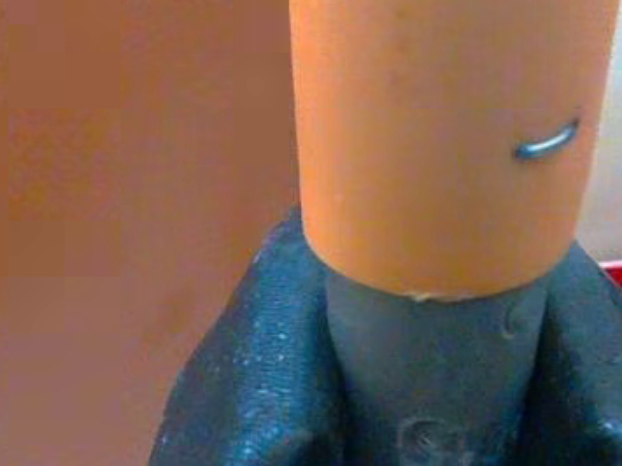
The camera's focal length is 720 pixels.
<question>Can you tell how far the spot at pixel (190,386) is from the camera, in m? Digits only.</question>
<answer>0.065</answer>
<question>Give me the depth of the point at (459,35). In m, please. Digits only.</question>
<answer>0.052</answer>
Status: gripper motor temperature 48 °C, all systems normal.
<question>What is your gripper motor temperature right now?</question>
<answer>My gripper motor temperature is 48 °C.</answer>
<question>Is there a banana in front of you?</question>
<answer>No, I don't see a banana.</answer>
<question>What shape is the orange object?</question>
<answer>It is shaped like a cylinder with a rounded lower edge.</answer>
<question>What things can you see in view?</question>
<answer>Orange cylinder with a metal staple-like piece, dark grey cylindrical part, black textured material, brown surface</answer>
